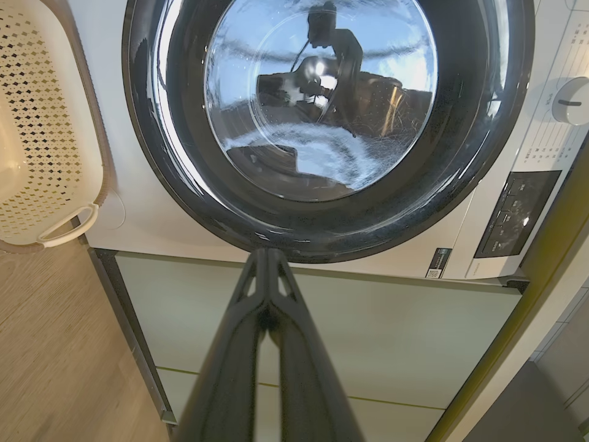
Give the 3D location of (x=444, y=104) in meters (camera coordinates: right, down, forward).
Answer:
(0.192, -0.150, 0.395)

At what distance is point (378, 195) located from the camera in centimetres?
47.0

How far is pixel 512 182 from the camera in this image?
44.4 centimetres

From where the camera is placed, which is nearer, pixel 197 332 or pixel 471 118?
pixel 471 118

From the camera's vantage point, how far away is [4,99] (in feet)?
1.296

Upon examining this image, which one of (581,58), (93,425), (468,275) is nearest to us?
(581,58)

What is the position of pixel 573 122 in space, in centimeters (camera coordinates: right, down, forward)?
(35.7, -12.6, 39.4)

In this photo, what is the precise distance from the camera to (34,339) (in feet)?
1.653

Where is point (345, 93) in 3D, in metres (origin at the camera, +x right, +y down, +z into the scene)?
(0.069, -0.173, 0.407)

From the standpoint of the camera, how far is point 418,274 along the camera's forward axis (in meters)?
0.533

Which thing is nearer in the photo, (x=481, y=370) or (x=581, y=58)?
(x=581, y=58)

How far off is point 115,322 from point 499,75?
934 mm

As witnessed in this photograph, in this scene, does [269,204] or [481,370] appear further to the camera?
[481,370]

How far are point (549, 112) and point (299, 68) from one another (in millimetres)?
326

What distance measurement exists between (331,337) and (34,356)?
0.577 meters

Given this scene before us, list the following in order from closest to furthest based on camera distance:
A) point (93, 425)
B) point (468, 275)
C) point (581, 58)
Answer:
point (581, 58) → point (468, 275) → point (93, 425)

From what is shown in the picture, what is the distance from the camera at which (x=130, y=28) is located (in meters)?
0.335

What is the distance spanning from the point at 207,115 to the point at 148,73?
10.0 cm

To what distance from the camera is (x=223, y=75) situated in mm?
410

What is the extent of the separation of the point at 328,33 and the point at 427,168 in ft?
0.741

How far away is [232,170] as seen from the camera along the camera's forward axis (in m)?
0.469

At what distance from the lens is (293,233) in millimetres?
481

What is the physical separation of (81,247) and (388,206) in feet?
2.030
